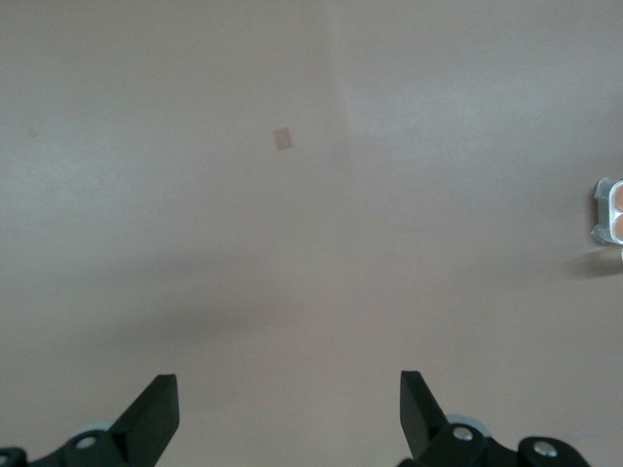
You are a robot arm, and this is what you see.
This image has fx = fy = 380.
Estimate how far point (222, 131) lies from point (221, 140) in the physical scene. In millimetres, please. approx. 13 mm
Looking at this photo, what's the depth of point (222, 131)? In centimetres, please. approx. 56.1 cm
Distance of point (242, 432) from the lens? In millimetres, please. approx. 633 mm
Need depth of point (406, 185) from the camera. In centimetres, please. approx. 57.9 cm
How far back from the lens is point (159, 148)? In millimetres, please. approx. 563 mm
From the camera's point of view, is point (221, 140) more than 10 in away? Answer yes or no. yes
